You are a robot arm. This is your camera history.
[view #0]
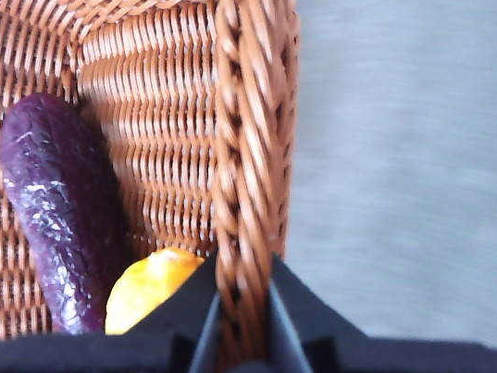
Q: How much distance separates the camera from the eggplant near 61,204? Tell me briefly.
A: Maybe 0.186 m.
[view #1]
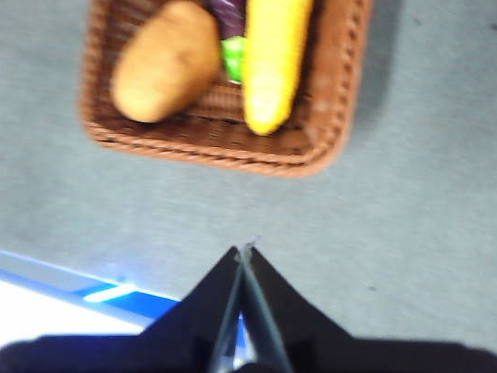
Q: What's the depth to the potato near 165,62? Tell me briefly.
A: About 0.282 m from the camera.
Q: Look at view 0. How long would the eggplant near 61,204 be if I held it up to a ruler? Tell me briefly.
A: close to 0.107 m
